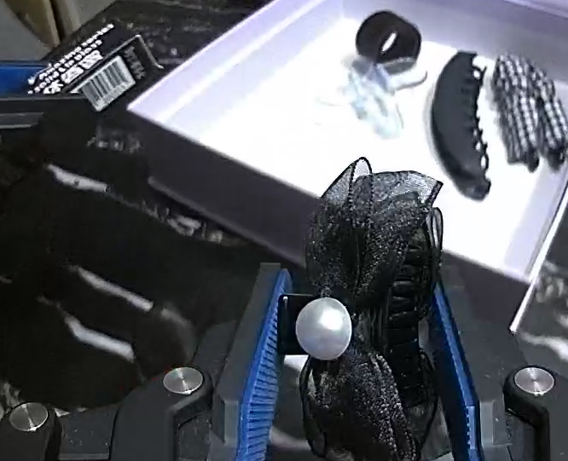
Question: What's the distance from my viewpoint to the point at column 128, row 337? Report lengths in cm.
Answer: 25.2

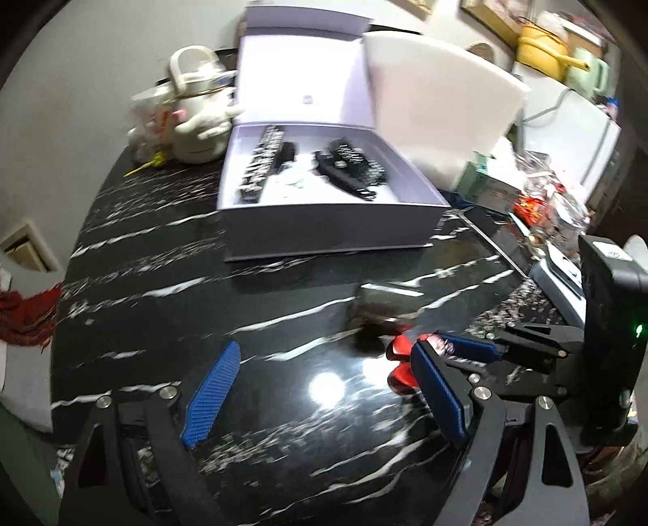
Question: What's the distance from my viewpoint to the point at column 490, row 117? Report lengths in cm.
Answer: 25.8

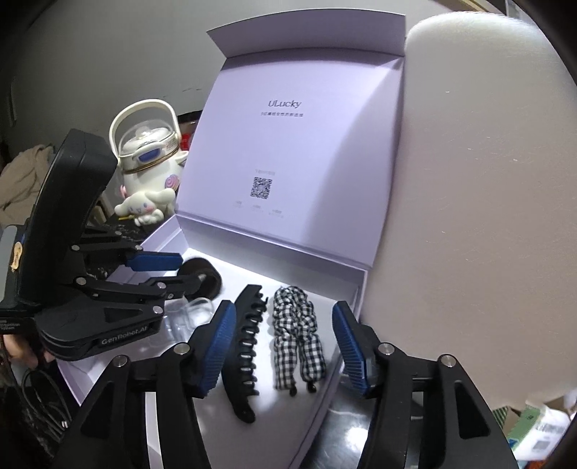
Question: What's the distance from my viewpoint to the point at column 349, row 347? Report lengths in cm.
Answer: 8.6

